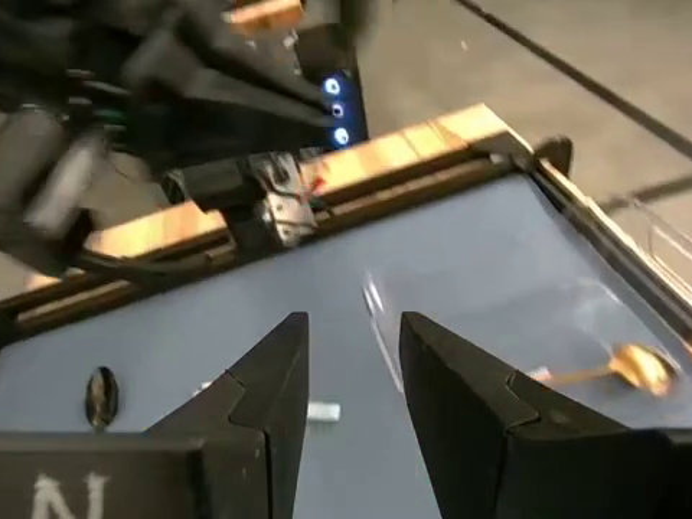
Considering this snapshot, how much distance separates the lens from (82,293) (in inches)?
24.74

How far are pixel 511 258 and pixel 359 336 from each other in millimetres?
193

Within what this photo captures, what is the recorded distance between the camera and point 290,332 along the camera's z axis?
0.091 m

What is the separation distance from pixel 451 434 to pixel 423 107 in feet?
8.173

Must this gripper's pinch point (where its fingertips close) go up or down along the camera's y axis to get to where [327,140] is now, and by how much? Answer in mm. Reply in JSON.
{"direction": "up", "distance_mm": 67}

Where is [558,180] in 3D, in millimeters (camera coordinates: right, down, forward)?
(261, -97, 590)

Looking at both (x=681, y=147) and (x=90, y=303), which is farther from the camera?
(x=681, y=147)

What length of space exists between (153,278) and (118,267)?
0.147 ft

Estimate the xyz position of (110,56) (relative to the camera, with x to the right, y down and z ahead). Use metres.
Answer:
(-0.087, -0.075, 0.167)

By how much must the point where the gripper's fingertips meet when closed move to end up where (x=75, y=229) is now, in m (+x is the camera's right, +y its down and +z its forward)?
(-0.103, -0.028, 0.056)

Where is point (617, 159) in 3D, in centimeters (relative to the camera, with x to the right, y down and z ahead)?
(104.9, -38.8, 185.9)

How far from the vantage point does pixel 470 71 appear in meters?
2.572

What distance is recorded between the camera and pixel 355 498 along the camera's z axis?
39.2 cm

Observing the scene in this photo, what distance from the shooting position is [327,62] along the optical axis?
192.2cm

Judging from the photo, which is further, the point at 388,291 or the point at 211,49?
the point at 388,291

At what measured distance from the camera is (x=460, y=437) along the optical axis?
76mm

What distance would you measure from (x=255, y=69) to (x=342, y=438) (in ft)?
1.126

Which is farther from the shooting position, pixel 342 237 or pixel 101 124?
pixel 342 237

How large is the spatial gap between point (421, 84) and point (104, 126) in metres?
2.621

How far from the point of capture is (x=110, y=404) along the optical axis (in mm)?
486

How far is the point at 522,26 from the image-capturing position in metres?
2.828

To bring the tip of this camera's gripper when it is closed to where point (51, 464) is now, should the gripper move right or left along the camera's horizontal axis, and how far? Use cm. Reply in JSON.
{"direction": "left", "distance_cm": 2.5}

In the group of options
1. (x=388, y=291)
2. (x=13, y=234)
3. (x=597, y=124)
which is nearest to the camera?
(x=13, y=234)

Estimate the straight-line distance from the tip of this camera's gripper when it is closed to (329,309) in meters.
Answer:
0.431

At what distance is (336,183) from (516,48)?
8.019 ft

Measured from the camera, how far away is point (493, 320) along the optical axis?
485mm

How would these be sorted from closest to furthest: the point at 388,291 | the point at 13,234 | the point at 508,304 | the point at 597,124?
1. the point at 13,234
2. the point at 508,304
3. the point at 388,291
4. the point at 597,124
